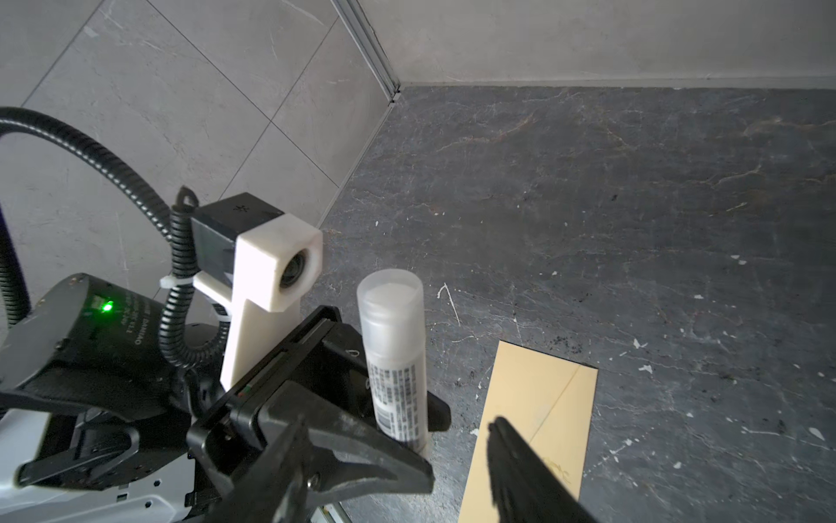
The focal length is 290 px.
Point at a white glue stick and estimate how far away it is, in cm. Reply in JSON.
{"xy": [390, 291], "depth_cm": 10.7}
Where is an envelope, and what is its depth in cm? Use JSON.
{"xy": [541, 391], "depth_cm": 34.5}
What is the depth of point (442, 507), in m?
0.353
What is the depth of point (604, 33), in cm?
42.5
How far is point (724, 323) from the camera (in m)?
0.294
